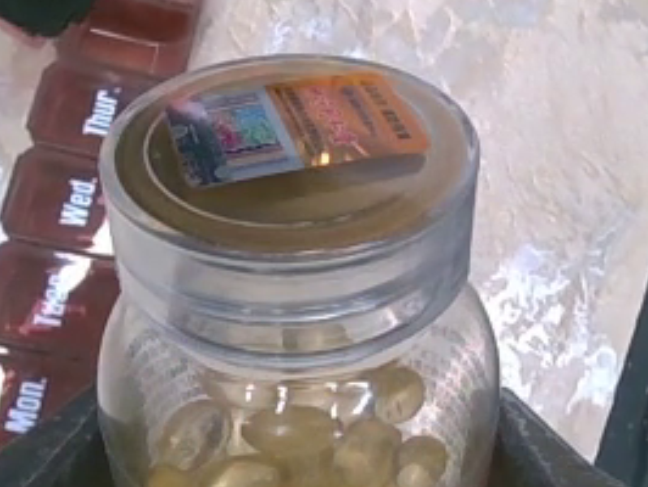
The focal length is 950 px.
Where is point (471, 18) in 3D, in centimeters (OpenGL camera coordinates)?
(5.3, 8.1, -34.2)

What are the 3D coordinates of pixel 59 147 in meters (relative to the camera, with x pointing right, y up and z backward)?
(-0.074, 0.027, -0.268)

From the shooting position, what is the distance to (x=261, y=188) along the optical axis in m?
0.092

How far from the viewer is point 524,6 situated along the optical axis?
349mm

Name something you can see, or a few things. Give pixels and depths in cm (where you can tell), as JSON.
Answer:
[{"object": "dark red container strip", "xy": [64, 269], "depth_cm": 25.6}, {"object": "clear pill bottle", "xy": [298, 463]}]

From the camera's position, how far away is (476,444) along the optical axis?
112mm

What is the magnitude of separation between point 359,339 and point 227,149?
0.076 ft

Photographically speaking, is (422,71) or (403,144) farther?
(422,71)

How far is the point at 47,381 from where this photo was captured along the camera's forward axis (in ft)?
0.807

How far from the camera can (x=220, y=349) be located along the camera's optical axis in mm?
96

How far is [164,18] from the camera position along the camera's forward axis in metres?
0.297

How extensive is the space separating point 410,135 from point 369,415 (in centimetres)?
3.0

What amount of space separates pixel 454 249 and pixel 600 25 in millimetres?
284

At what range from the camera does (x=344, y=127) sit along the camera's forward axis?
0.324 ft

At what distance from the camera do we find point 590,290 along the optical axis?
314mm

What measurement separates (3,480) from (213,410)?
2.3cm

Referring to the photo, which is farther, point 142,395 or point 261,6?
point 261,6
